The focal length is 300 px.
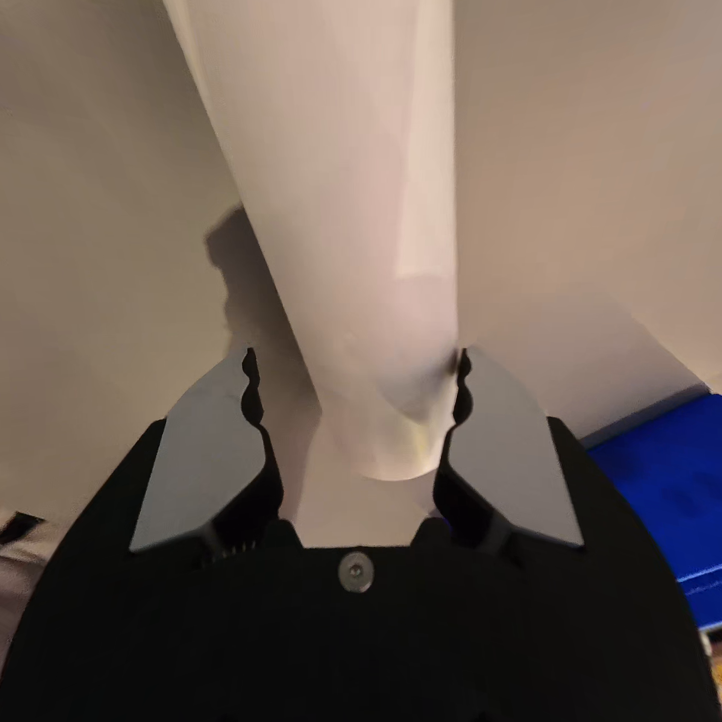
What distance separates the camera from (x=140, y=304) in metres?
0.156

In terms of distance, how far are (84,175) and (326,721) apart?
18.4cm

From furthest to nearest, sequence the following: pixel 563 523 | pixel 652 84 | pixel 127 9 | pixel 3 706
pixel 652 84 > pixel 127 9 > pixel 563 523 > pixel 3 706

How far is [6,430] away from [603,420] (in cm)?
43.5

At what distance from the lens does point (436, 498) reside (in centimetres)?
7.8

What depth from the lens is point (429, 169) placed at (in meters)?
0.073

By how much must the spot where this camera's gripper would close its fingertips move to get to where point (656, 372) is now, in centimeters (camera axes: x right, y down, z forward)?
(23.1, 1.6, 9.1)

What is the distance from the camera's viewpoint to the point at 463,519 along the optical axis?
7.0cm

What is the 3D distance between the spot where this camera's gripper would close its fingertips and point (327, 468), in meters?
0.145

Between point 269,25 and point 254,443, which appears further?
point 254,443

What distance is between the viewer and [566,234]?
165 millimetres

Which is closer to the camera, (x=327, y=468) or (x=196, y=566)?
(x=196, y=566)

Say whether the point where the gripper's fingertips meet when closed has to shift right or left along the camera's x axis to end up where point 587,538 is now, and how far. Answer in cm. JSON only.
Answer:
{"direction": "right", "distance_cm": 4.5}

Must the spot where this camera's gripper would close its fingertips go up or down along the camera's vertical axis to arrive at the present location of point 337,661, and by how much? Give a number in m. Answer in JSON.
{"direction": "down", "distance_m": 0.047}

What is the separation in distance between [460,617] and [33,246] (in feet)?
0.672

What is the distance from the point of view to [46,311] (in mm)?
151

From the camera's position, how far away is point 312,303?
0.310 ft

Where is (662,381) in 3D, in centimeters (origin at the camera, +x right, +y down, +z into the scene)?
(24.3, 1.7, 24.4)

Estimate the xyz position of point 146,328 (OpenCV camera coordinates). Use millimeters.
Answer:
(-116, -18, 163)

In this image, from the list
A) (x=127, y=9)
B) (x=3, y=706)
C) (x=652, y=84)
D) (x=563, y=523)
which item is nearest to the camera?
(x=3, y=706)

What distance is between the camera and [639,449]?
25.5 cm

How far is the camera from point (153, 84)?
11.2cm

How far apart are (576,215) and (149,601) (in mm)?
219

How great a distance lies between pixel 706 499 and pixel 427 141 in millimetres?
302

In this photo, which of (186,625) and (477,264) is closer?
(186,625)

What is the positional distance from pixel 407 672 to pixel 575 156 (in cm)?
19.8

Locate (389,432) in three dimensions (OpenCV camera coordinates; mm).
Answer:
(12, 31, 131)
